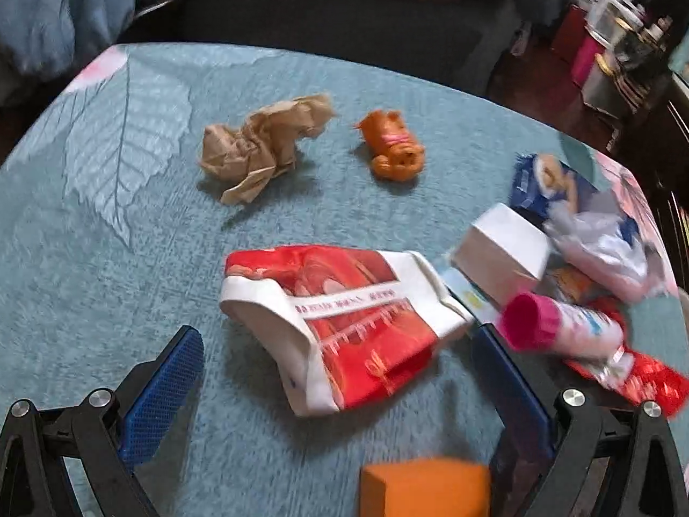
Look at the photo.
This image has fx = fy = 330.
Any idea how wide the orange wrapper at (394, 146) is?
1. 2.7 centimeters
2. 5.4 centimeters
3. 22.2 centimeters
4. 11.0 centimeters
1.
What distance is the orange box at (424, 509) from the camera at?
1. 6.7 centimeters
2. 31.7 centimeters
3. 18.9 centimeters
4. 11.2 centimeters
1.
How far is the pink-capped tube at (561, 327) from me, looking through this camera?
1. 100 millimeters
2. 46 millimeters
1.
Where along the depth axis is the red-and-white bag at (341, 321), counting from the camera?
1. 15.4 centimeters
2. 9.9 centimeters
2.
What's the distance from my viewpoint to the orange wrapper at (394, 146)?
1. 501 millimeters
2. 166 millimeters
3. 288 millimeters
2.
